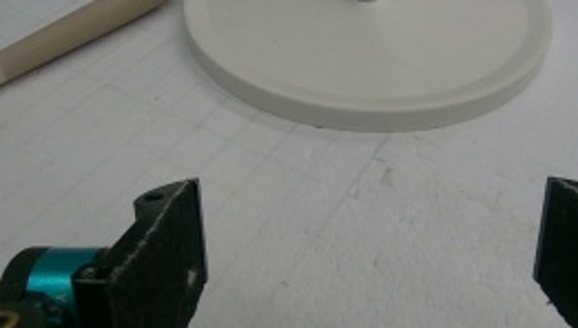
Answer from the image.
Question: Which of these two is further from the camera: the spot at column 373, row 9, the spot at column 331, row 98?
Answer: spot at column 373, row 9

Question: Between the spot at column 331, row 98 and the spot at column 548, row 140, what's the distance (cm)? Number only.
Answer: 9.9

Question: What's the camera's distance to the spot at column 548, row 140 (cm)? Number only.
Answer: 20.9

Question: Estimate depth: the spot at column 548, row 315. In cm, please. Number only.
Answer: 15.3

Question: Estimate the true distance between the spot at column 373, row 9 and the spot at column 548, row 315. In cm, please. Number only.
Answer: 18.1

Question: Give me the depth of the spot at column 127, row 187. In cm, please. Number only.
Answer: 20.1

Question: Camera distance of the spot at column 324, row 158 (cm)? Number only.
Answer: 20.7

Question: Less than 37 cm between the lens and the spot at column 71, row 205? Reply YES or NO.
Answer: YES

